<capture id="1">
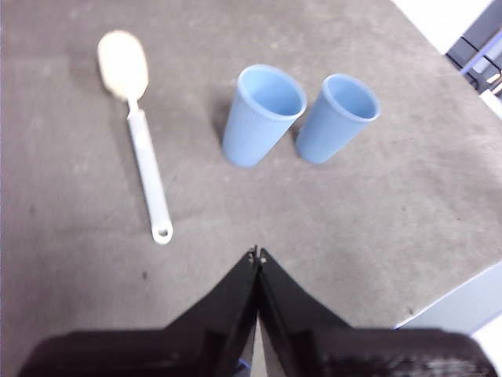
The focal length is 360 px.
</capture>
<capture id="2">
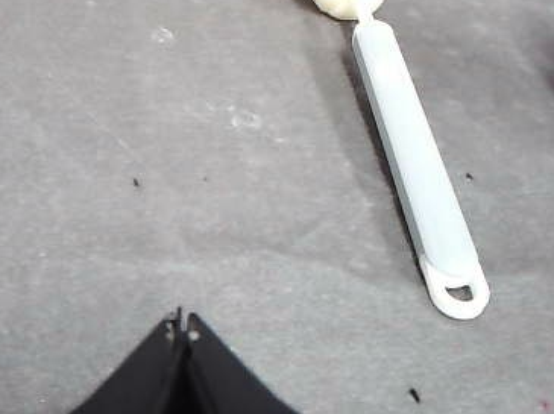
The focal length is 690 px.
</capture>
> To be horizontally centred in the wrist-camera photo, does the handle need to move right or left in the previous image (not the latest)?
Right.
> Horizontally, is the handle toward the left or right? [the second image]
Right.
